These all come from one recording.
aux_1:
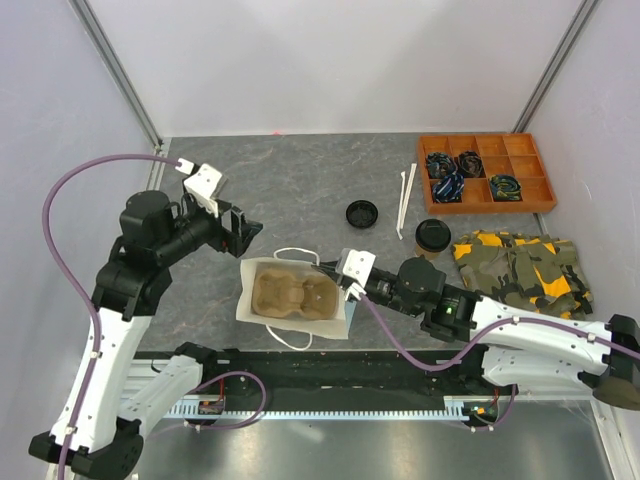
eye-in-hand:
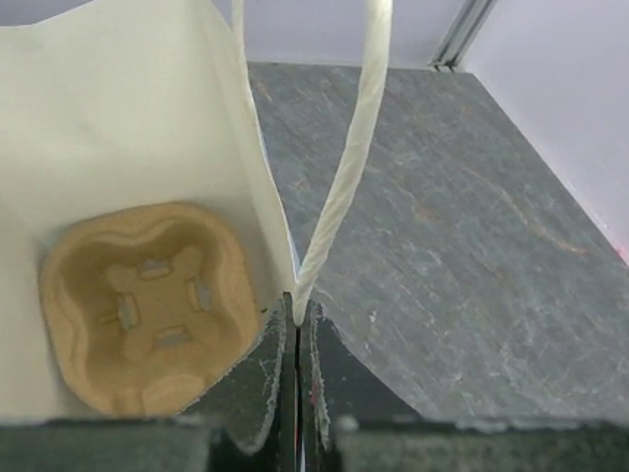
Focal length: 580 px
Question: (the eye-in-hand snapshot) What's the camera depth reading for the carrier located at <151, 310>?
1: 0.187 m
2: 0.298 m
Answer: 2

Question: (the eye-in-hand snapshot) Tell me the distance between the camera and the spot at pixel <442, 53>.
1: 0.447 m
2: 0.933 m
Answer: 2

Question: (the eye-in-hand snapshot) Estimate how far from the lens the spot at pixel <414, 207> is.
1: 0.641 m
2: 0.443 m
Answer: 1

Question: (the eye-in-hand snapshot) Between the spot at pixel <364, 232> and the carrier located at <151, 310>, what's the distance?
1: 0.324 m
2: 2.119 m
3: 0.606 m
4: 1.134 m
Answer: 1

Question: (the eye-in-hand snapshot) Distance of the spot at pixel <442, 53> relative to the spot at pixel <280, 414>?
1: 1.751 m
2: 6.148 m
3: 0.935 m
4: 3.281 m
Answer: 3

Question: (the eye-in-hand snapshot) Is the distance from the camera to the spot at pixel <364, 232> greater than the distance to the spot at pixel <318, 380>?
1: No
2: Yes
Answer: 2

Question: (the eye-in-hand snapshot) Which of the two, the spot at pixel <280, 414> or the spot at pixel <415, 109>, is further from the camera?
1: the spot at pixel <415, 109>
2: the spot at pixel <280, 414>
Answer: 1

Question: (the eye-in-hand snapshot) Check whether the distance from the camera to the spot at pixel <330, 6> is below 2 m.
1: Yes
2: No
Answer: 1

